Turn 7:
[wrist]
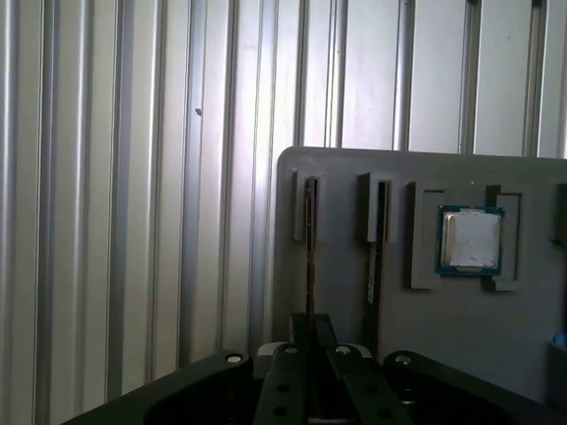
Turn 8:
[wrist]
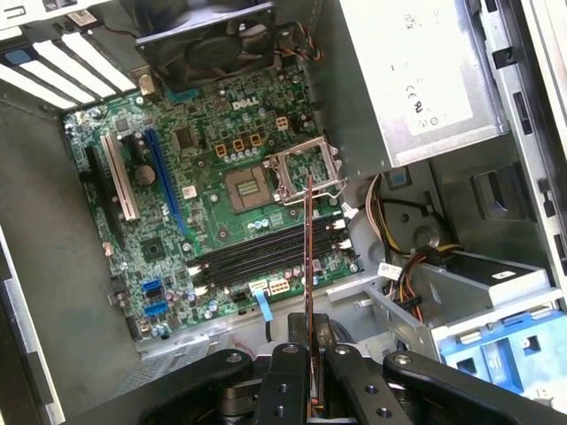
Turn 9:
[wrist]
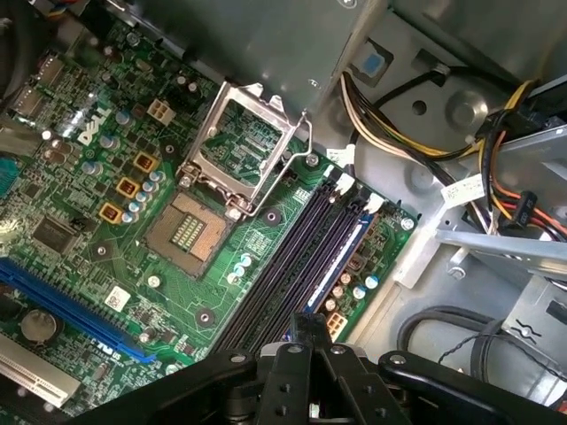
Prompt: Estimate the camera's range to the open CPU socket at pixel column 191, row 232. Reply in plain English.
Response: The open CPU socket at pixel column 191, row 232 appears at a camera distance of 8.4 in.

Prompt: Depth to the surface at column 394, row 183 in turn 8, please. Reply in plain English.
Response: The camera sees the surface at column 394, row 183 in turn 8 at a depth of 14.7 in.

